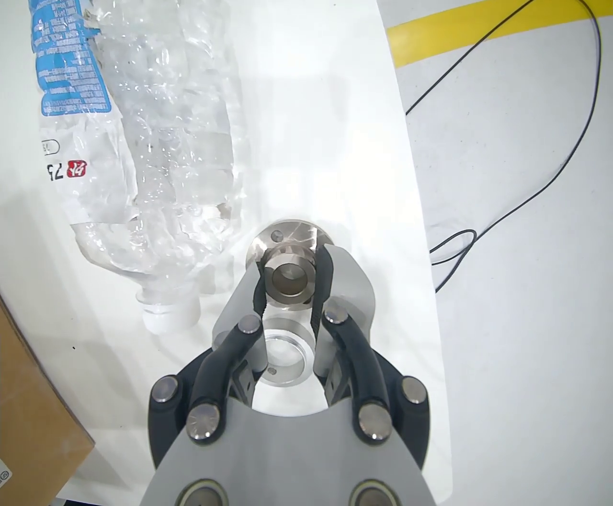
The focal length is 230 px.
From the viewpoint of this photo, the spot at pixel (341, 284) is 9.3 cm away.
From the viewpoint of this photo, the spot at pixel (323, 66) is 10.6 cm away.
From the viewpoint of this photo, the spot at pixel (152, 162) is 9.6 cm away.
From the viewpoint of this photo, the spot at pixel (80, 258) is 15.4 cm away.
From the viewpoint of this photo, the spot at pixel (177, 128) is 9.5 cm away.
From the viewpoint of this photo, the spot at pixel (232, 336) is 8.1 cm away.
